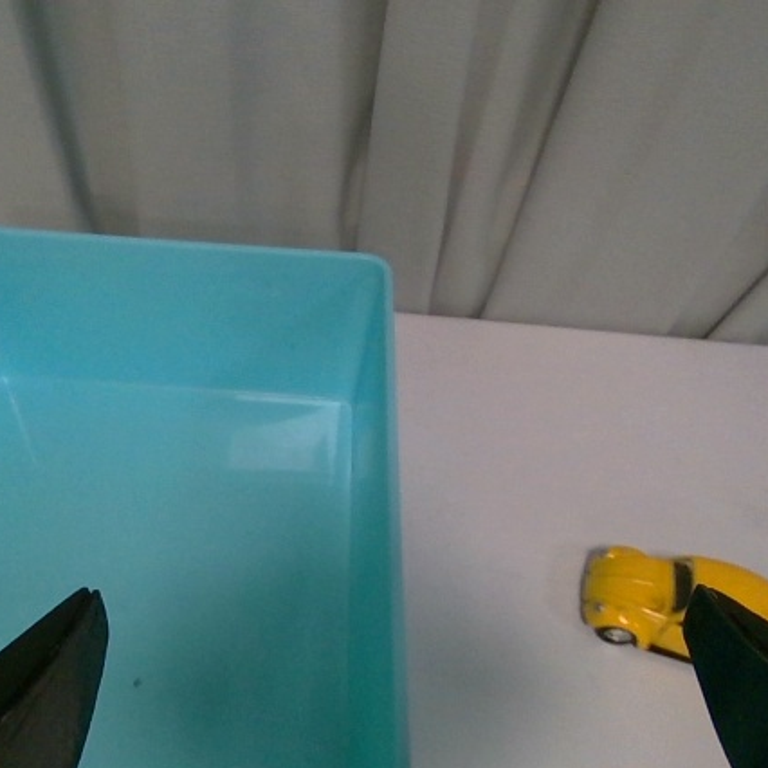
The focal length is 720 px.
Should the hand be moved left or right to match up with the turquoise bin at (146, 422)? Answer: Left.
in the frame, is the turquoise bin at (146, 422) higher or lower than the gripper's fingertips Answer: Higher.
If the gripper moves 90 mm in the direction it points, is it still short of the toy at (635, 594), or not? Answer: Yes.
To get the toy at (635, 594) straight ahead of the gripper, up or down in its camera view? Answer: Down.
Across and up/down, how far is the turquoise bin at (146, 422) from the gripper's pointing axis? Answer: Left by 108 mm, then down by 128 mm.
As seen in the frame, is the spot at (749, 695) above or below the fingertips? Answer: Below.
